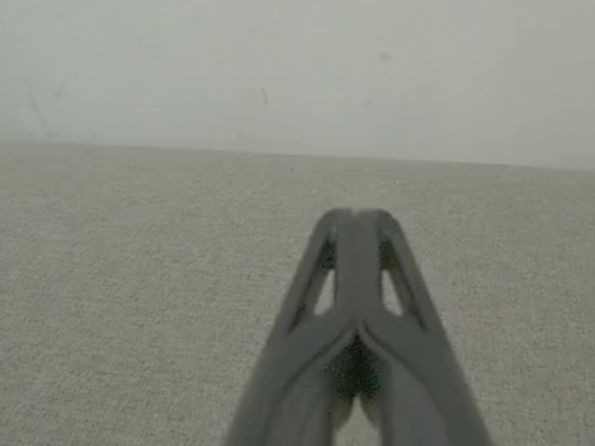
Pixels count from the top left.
What's farther from the viewpoint: the spot at [241, 218] or the spot at [20, 119]? -> the spot at [20, 119]
What's the distance to the spot at [279, 253] from the camera position (mm)? -> 388 millimetres
Measure the spot at [241, 68] to the spot at [96, 426], straight line. (Unit: mm) -> 435 millimetres
How far off is the spot at [68, 238] from the spot at [241, 218] (mm)? -> 102 millimetres
Quick one: depth of the spot at [91, 229] (mm)? -> 422 millimetres
Which object, the spot at [241, 68] or the spot at [68, 238], has more distance to the camera? -> the spot at [241, 68]
What is the distance between the camera and the spot at [96, 426] (mm)? -> 291 millimetres
